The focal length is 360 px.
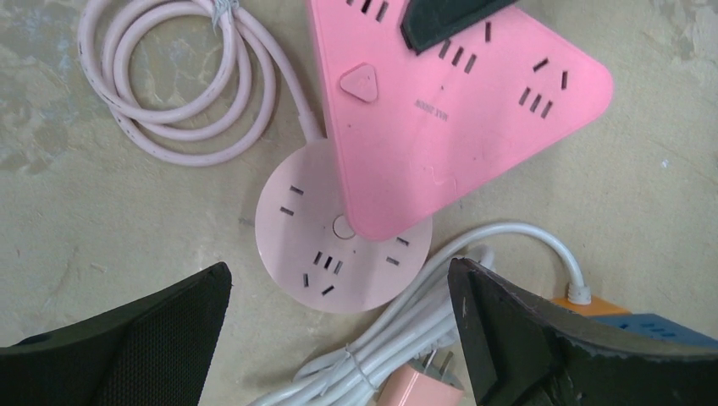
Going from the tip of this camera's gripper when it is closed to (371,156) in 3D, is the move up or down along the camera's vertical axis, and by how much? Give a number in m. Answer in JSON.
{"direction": "up", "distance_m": 0.045}

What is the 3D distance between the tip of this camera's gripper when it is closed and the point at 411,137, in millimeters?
60

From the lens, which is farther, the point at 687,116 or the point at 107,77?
the point at 687,116

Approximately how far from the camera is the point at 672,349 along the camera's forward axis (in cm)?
6.4

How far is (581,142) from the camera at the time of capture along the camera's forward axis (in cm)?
24.8

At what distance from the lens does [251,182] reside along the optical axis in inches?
8.90

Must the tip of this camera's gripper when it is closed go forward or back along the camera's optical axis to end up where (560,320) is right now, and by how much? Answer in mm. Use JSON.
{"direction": "back", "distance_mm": 62}

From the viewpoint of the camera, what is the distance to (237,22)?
8.63 inches

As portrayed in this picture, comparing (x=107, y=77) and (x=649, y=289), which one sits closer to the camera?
(x=107, y=77)

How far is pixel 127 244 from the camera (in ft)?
0.72

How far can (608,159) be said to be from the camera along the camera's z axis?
251 mm

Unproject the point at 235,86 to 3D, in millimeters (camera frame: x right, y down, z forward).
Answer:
(-79, -74, 223)

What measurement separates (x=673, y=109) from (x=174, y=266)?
0.35 m

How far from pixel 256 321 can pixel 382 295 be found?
0.09 metres

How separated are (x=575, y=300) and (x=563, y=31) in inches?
7.11

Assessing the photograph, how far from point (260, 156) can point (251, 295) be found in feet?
0.29

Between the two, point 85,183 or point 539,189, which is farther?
point 539,189

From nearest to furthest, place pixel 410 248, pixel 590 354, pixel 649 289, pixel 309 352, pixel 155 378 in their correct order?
pixel 590 354 < pixel 155 378 < pixel 410 248 < pixel 309 352 < pixel 649 289

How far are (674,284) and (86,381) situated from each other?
34.2cm

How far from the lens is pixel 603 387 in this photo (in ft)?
0.21

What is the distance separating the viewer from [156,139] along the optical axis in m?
0.22

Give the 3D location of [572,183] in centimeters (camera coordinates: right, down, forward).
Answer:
(14.4, -1.5, 25.0)

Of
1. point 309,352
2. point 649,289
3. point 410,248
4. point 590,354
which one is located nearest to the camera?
point 590,354

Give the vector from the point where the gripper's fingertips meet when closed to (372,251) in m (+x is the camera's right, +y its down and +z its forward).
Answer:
(0.013, 0.002, 0.059)

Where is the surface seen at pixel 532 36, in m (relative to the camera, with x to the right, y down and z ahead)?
(0.069, -0.070, 0.149)

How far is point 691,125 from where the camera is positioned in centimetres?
25.7
